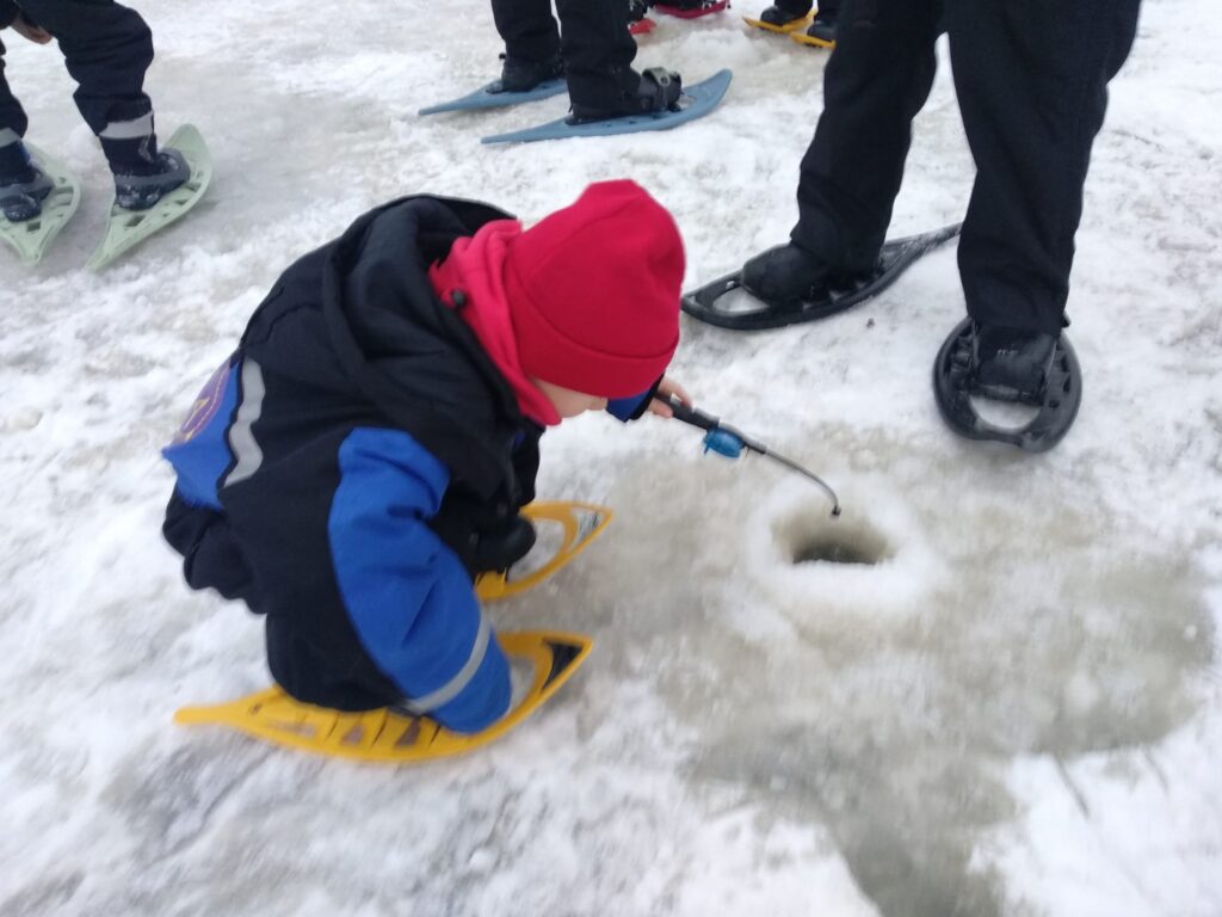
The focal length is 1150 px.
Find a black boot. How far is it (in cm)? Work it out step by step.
Location: (635, 100)
Opposite edges: (568, 119), (682, 82)
Apparent span = √((682 − 568)² + (119 − 82)²) = 120 px
Physical span ≈ 29.3 cm
Distance = focal length × physical span / apparent span = 1150 × 29.3 / 120 = 280.8 cm
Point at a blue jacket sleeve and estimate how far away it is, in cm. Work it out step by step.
Location: (411, 582)
Opposite edges: (355, 430), (469, 731)
Apparent span = √((469 − 355)² + (731 − 430)²) = 322 px
Physical span ≈ 33.4 cm
Distance = focal length × physical span / apparent span = 1150 × 33.4 / 322 = 119.3 cm
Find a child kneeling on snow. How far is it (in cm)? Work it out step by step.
Location: (417, 436)
Opposite edges: (270, 665), (617, 182)
Apparent span = √((617 − 270)² + (665 − 182)²) = 595 px
Physical span ≈ 62.4 cm
Distance = focal length × physical span / apparent span = 1150 × 62.4 / 595 = 120.6 cm
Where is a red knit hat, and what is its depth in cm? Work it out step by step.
Location: (598, 291)
Opposite edges: (580, 392), (617, 182)
Apparent span = √((617 − 580)² + (392 − 182)²) = 213 px
Physical span ≈ 22.0 cm
Distance = focal length × physical span / apparent span = 1150 × 22.0 / 213 = 118.8 cm
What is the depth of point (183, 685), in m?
1.492
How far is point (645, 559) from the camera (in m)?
1.614
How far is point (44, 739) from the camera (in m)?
1.445
